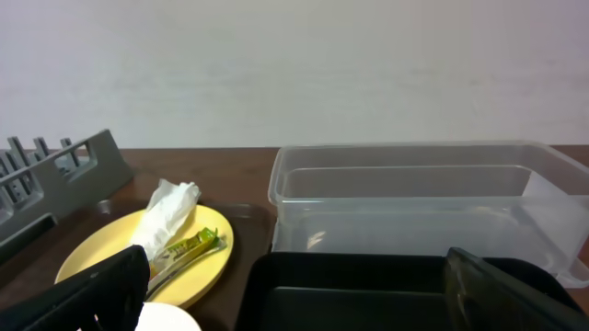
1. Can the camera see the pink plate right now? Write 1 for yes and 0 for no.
0
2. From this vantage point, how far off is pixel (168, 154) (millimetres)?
627
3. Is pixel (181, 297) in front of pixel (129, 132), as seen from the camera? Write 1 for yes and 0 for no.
1
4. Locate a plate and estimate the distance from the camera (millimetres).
(203, 262), 340 mm
